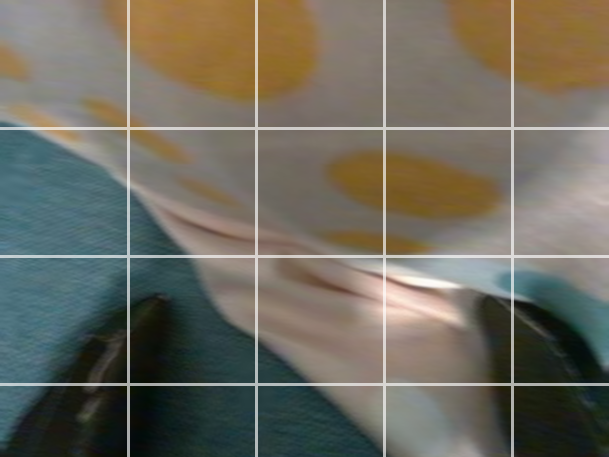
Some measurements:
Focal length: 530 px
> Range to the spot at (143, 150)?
~0.092 metres
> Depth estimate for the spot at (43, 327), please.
~0.101 metres
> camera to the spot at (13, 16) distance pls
~0.067 metres
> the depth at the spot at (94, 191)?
~0.119 metres
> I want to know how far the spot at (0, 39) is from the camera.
~0.071 metres
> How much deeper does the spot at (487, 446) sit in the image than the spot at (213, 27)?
~0.037 metres
